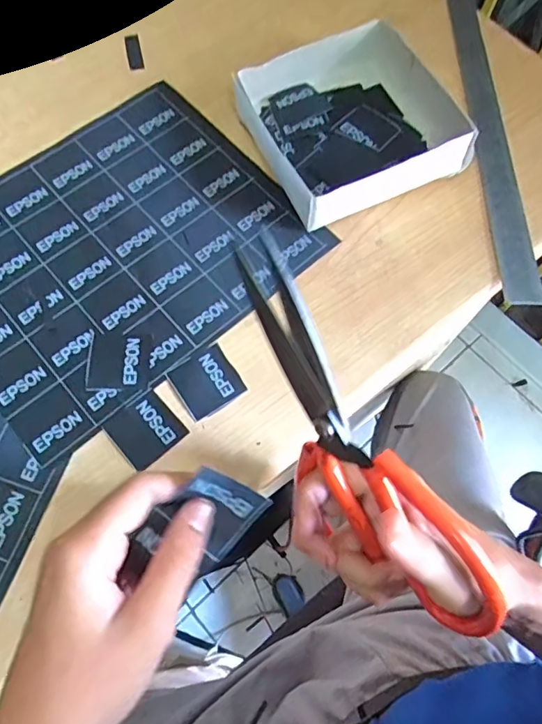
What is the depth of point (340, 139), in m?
0.38
